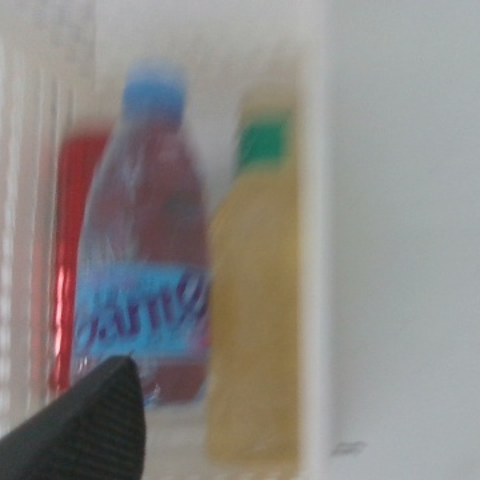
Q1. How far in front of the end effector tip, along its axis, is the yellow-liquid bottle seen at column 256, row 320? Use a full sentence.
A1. Looking down the gripper's axis, the fingertips are behind the yellow-liquid bottle seen at column 256, row 320 by 15.0 cm.

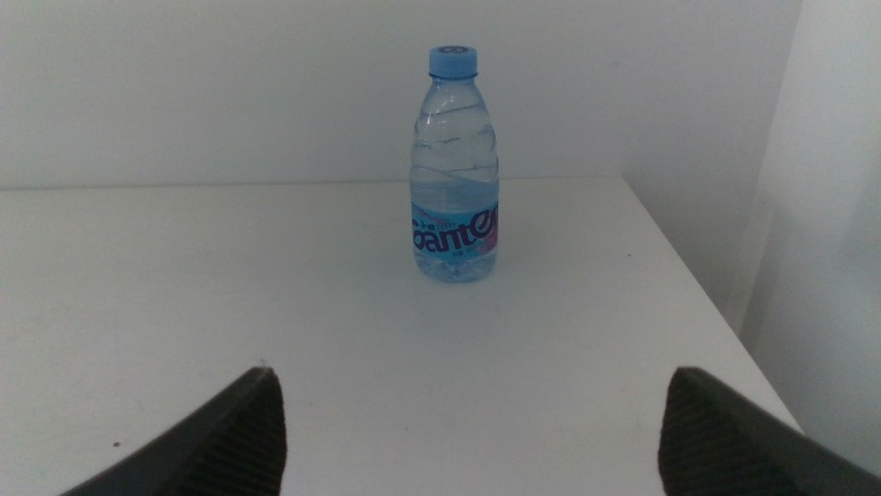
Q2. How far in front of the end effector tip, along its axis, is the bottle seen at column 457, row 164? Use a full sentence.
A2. Looking down the gripper's axis, the fingertips are behind the bottle seen at column 457, row 164 by 31.1 cm.

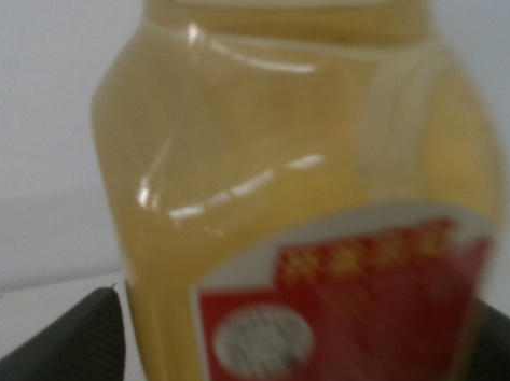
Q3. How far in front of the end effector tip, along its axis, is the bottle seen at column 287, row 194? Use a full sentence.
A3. Looking down the gripper's axis, the fingertips are behind the bottle seen at column 287, row 194 by 14.6 cm.

